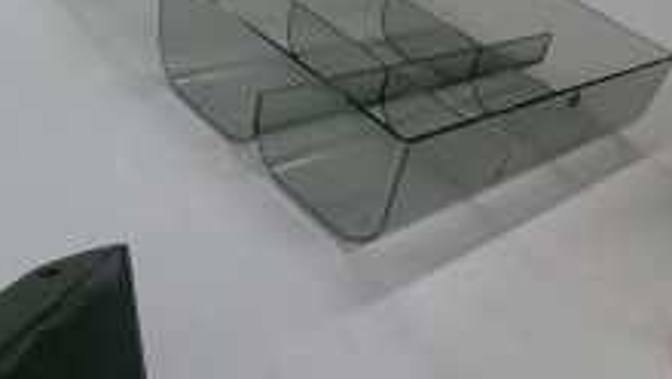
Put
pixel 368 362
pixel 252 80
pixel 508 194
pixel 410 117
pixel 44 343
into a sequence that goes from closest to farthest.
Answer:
pixel 44 343 < pixel 368 362 < pixel 252 80 < pixel 508 194 < pixel 410 117

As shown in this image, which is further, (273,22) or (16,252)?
(273,22)

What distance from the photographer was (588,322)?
20.4 centimetres

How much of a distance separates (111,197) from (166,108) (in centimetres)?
5.6

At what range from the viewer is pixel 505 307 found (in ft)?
0.663

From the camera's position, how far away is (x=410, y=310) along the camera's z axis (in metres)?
0.193

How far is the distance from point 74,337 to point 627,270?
0.680ft

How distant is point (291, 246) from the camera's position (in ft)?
0.674

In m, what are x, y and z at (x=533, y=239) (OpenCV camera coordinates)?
(0.071, 0.018, 0.234)

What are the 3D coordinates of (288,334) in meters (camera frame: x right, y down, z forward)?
(-0.012, 0.039, 0.177)

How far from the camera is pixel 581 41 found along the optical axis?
32.0cm

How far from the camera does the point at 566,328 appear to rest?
200mm

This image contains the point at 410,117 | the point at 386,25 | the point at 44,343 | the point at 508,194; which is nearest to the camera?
the point at 44,343

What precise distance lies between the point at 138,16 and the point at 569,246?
0.207 metres

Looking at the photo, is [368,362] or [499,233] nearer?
[368,362]

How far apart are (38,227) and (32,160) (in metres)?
0.032

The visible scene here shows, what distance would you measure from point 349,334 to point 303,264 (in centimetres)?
2.9

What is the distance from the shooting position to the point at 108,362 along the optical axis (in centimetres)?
7.9

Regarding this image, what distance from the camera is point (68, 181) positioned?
8.24 inches

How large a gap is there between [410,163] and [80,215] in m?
0.096

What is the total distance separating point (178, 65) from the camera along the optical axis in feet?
0.835

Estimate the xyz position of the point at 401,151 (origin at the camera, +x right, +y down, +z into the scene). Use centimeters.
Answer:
(1.8, -1.0, 18.0)

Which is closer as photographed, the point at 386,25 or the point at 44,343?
the point at 44,343
